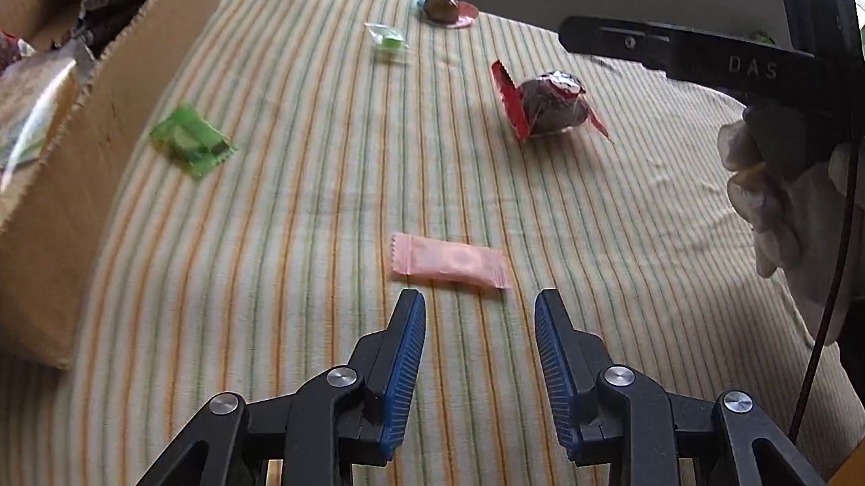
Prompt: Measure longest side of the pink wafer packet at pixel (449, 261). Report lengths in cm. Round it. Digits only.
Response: 5

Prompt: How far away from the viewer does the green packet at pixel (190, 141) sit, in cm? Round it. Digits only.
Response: 15

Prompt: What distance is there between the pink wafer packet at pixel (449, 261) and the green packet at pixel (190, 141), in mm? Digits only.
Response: 129

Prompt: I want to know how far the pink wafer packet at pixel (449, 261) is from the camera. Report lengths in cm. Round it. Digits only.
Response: 16

